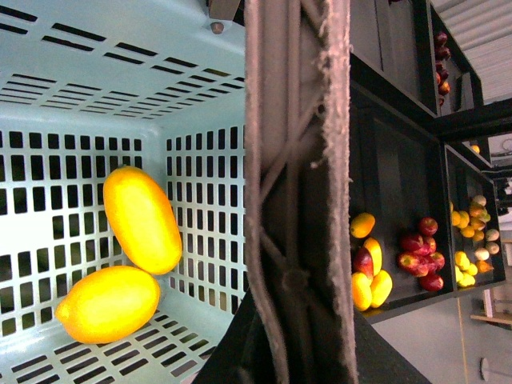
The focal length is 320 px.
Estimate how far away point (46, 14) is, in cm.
13.7
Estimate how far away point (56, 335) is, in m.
0.29
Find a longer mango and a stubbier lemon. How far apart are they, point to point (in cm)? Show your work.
Longer mango: pixel (142, 218), depth ≈ 29.0 cm
Stubbier lemon: pixel (108, 304), depth ≈ 27.4 cm
Difference across the image ≈ 7.7 cm
Depth difference = 29.0 - 27.4 = 1.6 cm
Total distance = sqrt(difference across the image^2 + depth difference^2) = sqrt(7.7^2 + 1.6^2) = 7.9 cm
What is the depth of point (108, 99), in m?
0.26
